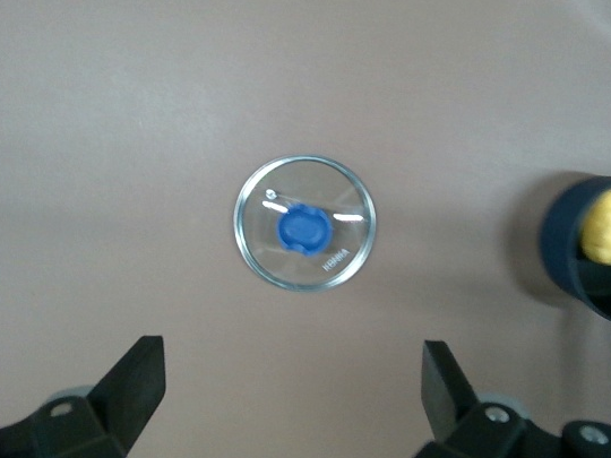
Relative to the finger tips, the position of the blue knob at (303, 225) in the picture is higher.
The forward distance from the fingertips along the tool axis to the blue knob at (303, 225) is 31.6 cm.
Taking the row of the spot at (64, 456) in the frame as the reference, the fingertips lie above it.
